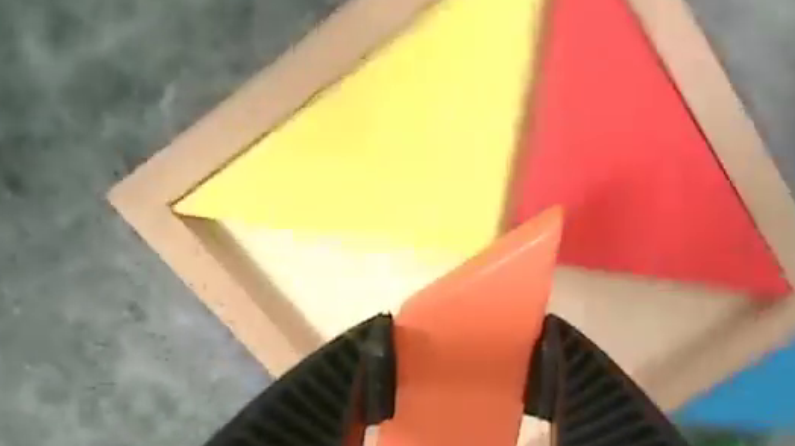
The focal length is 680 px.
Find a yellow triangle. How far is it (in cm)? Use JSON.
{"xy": [396, 160], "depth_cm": 14.6}
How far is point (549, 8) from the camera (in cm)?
13.8
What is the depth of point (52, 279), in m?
0.157
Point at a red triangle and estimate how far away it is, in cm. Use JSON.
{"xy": [616, 149], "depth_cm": 14.7}
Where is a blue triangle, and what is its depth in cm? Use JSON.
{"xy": [771, 396], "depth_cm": 17.2}
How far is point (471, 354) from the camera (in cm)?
11.8
